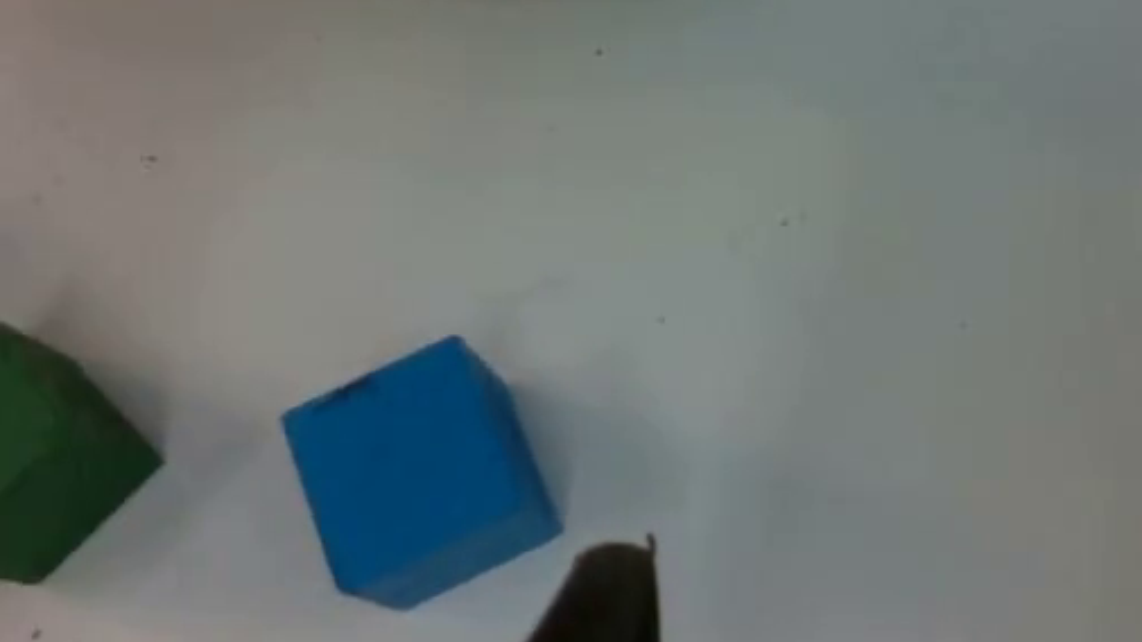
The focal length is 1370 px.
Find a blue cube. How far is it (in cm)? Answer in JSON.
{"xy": [414, 462], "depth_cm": 34.5}
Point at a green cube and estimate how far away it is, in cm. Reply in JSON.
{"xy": [73, 457], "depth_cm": 36.9}
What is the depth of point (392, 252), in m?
0.419
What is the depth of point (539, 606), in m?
0.377
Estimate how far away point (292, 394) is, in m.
0.407
